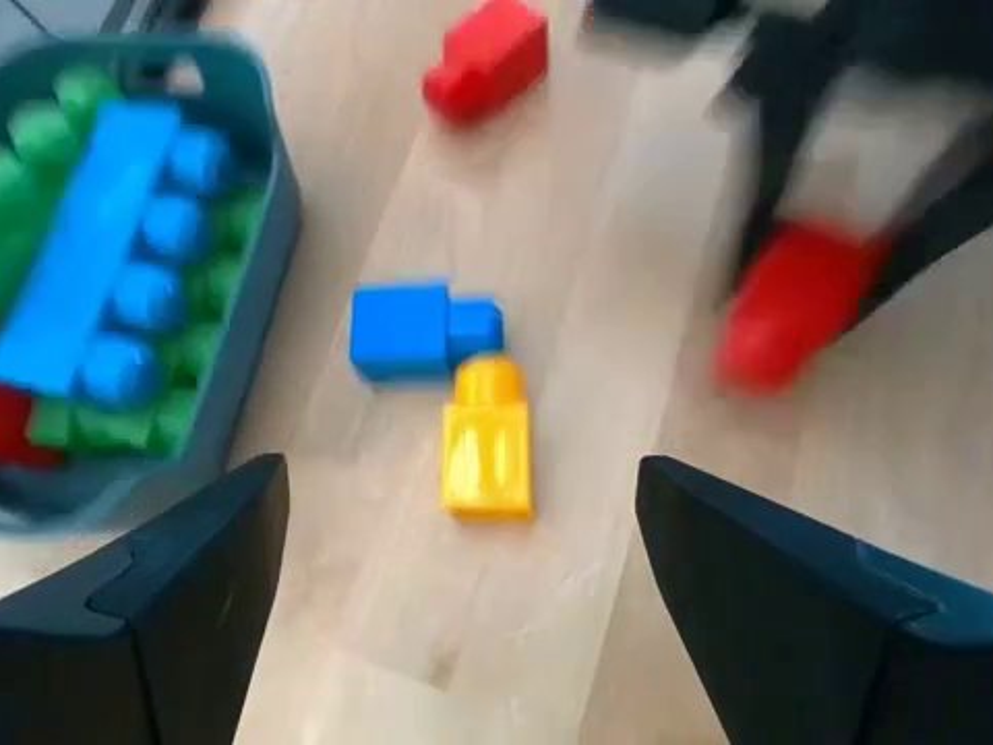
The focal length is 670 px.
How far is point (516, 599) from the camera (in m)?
0.246
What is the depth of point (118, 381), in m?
0.248
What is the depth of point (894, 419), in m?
0.236
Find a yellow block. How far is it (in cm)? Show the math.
Position in the image: (485, 427)
Opposite edges: (488, 356), (488, 518)
Apparent span = 518 - 356 = 162 px
True span ≈ 5.9 cm
Depth = focal length × true span / apparent span = 670 × 5.9 / 162 = 24.4 cm
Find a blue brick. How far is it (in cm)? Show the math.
Position in the image: (420, 332)
Opposite edges: (353, 334), (502, 327)
Apparent span = √((502 - 353)² + (334 - 327)²) = 149 px
True span ≈ 5.8 cm
Depth = focal length × true span / apparent span = 670 × 5.8 / 149 = 26.1 cm
